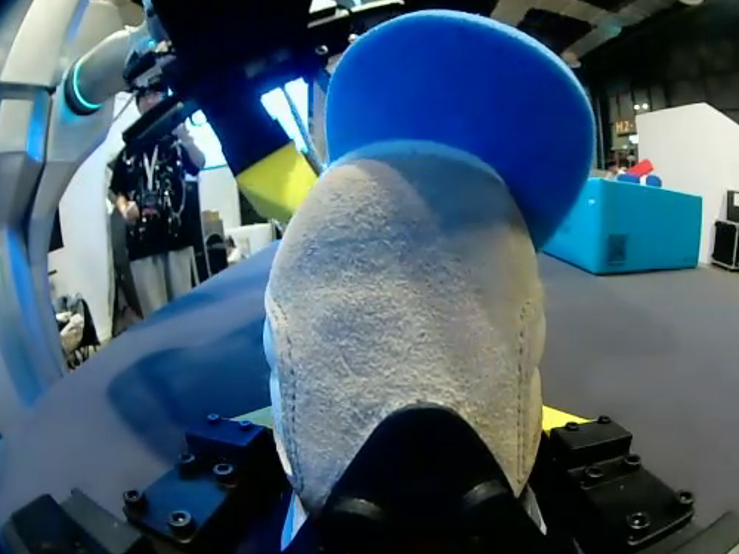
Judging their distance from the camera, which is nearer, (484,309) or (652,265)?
(484,309)

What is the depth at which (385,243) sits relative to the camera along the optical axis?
0.069 meters

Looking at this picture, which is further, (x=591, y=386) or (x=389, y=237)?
(x=591, y=386)

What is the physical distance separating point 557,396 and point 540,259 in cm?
38.9

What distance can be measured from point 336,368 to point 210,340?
0.262 metres

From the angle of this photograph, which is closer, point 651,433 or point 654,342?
point 651,433

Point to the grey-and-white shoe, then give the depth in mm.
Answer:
[405,310], 65 mm

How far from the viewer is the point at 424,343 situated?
6.3 centimetres

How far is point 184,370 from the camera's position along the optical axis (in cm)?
21.9

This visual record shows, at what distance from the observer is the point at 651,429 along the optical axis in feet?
0.319

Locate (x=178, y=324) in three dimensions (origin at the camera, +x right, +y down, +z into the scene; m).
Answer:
(-0.233, 0.053, 0.322)

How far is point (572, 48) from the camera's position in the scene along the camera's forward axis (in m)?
3.940

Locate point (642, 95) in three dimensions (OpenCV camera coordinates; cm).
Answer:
(471.8, -344.2, 322.1)

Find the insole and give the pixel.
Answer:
[466,104]

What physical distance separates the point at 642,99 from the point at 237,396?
665.4cm

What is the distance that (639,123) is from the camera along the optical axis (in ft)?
11.276

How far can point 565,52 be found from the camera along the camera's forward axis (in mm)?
4157

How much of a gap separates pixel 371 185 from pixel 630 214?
1.515ft

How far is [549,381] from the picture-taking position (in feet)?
0.537
